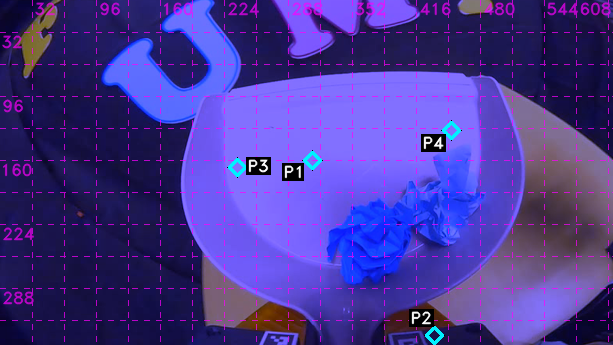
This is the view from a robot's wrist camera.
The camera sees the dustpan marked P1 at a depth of 6.1 in.
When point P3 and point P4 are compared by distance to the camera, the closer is point P4.
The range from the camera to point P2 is 2.4 in.
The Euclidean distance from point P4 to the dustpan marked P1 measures 3.6 in.
